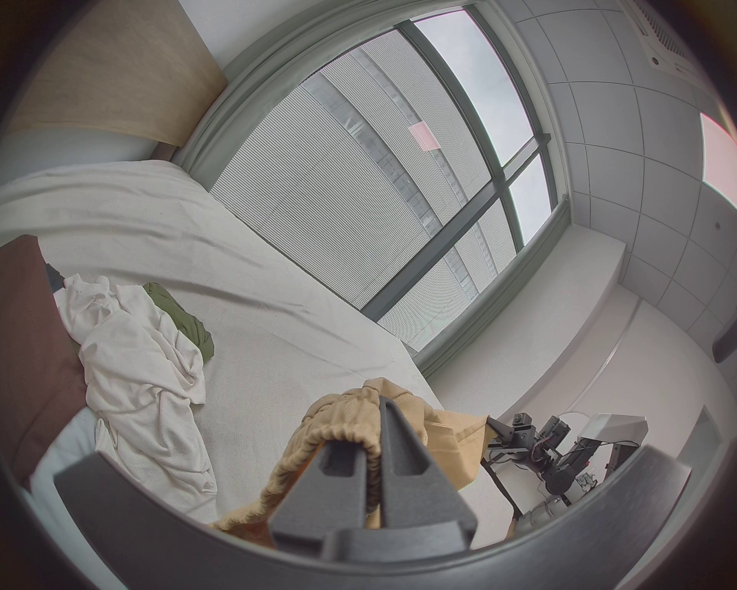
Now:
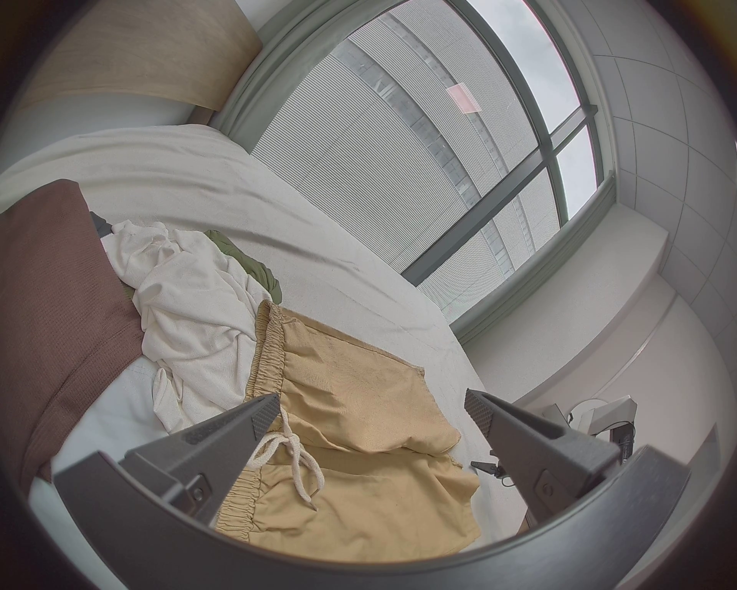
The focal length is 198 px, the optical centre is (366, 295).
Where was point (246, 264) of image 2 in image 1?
[178, 319]
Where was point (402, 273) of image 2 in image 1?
[365, 306]
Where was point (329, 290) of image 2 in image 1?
[269, 338]
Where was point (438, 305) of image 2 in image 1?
[403, 335]
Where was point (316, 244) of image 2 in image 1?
[263, 288]
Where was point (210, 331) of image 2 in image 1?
[135, 389]
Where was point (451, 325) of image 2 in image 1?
[416, 356]
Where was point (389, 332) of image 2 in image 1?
[335, 377]
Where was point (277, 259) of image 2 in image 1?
[215, 309]
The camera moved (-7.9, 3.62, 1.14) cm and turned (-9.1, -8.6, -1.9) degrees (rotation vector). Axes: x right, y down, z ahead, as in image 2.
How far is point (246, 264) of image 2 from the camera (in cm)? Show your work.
Same point in image 1: (178, 319)
Lens distortion: too large to triangulate
Estimated depth ~ 28.1 cm
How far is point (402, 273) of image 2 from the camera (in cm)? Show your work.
Same point in image 1: (365, 306)
Lens distortion: small
Corrected for the turn = (365, 306) rotated by (9.1, 8.6, 1.9) degrees = (395, 275)
Parallax in x = 395 - 402 = -7 px, too small to triangulate
Estimated depth ~ 153.9 cm
